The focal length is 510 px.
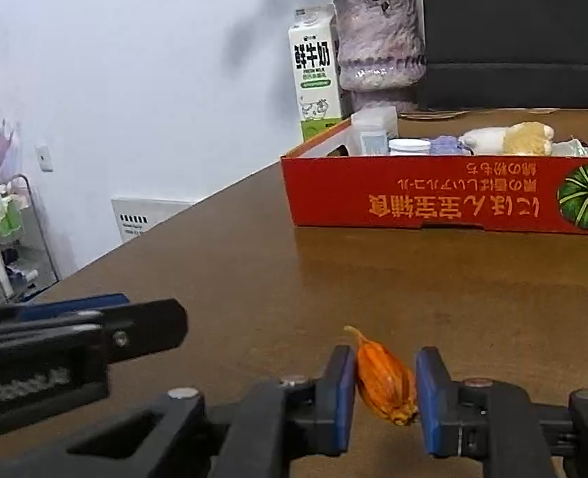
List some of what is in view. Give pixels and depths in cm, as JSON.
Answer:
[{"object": "red cardboard box", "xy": [454, 201], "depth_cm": 43.8}, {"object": "small orange dried bud", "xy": [385, 383], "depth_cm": 13.8}]

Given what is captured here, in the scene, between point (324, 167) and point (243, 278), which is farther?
point (324, 167)

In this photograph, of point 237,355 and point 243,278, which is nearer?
point 237,355

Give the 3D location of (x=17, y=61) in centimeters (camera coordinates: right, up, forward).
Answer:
(-99.1, 60.0, 153.8)

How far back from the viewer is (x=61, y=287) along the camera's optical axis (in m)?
0.494

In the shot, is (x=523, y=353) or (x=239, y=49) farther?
(x=239, y=49)

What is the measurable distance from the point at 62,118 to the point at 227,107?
72.0 centimetres

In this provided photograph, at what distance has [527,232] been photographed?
42.0cm

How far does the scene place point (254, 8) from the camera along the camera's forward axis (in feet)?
3.094

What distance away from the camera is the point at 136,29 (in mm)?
1152

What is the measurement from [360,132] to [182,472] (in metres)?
0.555

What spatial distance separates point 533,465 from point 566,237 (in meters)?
0.390

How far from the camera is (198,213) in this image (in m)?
0.631

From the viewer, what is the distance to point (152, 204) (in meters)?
1.351

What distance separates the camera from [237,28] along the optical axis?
0.983 m

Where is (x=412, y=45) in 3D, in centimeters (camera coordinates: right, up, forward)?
(16.7, 28.6, 70.6)

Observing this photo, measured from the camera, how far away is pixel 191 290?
0.438 metres

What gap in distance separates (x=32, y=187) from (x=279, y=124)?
1225 mm
